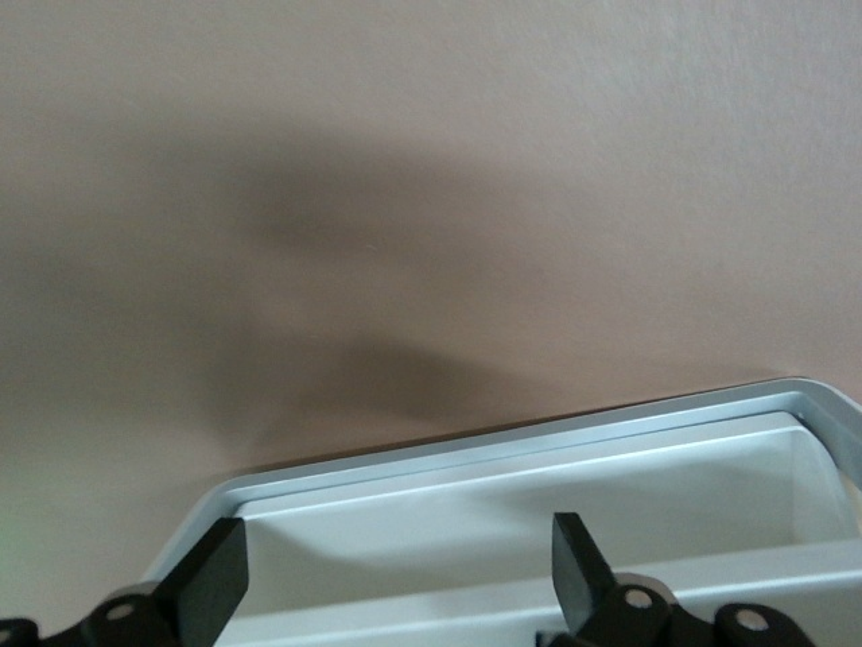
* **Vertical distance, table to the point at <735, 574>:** 3 inches
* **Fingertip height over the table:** 3 inches
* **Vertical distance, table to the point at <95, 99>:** 0 inches
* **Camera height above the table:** 8 inches
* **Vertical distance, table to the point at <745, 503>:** 1 inch
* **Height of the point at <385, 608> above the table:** 3 inches
